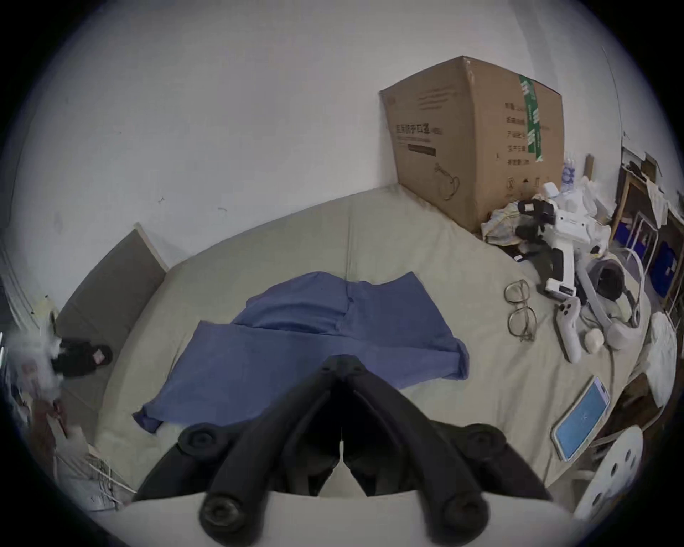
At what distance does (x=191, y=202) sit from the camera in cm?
83.5

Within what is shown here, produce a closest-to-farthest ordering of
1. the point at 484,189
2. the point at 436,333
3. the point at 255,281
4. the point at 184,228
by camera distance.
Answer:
the point at 436,333 → the point at 484,189 → the point at 255,281 → the point at 184,228

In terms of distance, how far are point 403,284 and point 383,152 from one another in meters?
0.78

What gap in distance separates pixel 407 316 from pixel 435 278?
0.12 m

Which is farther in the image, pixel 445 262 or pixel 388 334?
pixel 445 262

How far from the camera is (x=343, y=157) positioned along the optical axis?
0.87m

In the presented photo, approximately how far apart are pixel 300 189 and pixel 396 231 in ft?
1.89

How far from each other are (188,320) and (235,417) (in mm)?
417

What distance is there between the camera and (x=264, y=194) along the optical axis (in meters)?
0.91

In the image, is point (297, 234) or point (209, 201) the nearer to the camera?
point (297, 234)

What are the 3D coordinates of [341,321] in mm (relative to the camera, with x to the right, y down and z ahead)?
(-2, 93, 387)

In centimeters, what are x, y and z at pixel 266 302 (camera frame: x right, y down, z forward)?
(-18.2, 6.8, 46.5)

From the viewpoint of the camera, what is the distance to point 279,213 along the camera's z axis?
984 mm

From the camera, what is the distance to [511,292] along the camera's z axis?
325 mm

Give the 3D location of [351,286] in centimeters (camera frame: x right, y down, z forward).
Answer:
(2.2, 2.8, 45.0)

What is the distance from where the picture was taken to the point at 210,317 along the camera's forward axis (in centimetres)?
50.8

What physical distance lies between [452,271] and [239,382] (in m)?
0.51

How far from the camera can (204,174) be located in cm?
77.1

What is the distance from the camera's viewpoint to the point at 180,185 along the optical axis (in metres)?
0.76

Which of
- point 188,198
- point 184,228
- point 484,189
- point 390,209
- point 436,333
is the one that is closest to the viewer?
point 436,333

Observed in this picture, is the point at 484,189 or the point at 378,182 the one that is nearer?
the point at 484,189

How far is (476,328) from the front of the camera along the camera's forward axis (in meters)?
0.30

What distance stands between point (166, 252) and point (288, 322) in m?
1.16
